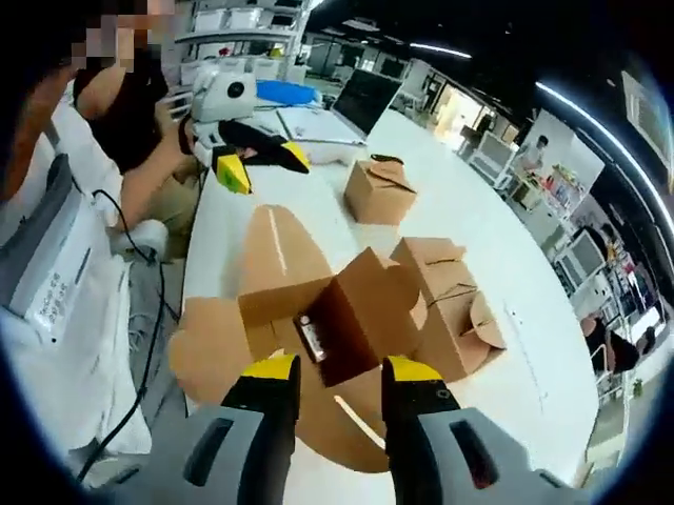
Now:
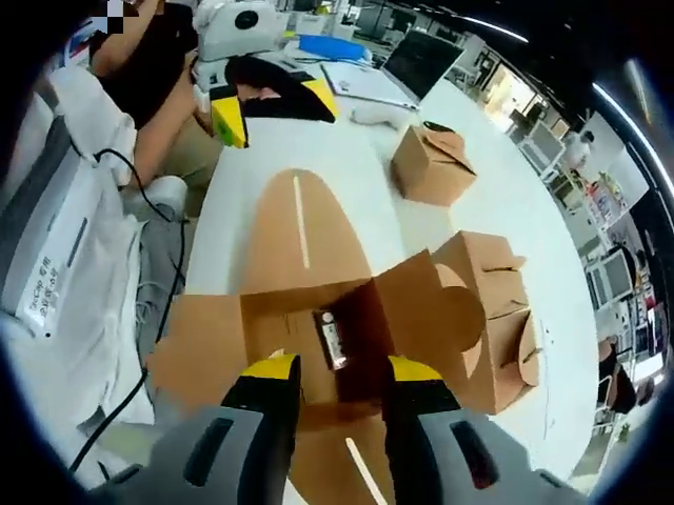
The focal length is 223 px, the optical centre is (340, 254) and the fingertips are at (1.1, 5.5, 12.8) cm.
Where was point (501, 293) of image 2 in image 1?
[447, 279]
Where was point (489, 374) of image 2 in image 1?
[450, 342]
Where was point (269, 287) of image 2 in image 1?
[261, 287]
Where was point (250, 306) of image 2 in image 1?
[243, 311]
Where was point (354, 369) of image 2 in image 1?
[334, 360]
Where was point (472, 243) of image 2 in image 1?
[415, 245]
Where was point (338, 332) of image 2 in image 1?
[316, 331]
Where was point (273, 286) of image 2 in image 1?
[264, 287]
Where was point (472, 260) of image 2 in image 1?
[416, 257]
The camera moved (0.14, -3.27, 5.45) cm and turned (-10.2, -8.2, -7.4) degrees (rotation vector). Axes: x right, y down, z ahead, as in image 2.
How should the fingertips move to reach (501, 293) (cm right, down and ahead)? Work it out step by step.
Match in image 1: (447, 279)
Lens distortion: too large to triangulate
Depth by eye ≈ 17.9 cm
Right of the camera ≈ 16.3 cm
Down from the camera ≈ 4.0 cm
From the fingertips = (right, down, depth) - fingertips = (16.3, 4.0, 17.9) - (1.1, 5.5, 12.8) = (15.2, -1.5, 5.1) cm
Between the fingers? no
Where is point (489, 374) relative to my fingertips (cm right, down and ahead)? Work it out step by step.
Match in image 1: (450, 342)
Lens distortion: too large to triangulate
Depth by eye ≈ 14.7 cm
Right of the camera ≈ 13.6 cm
Down from the camera ≈ 11.0 cm
From the fingertips = (right, down, depth) - fingertips = (13.6, 11.0, 14.7) - (1.1, 5.5, 12.8) = (12.5, 5.5, 1.9) cm
Between the fingers? no
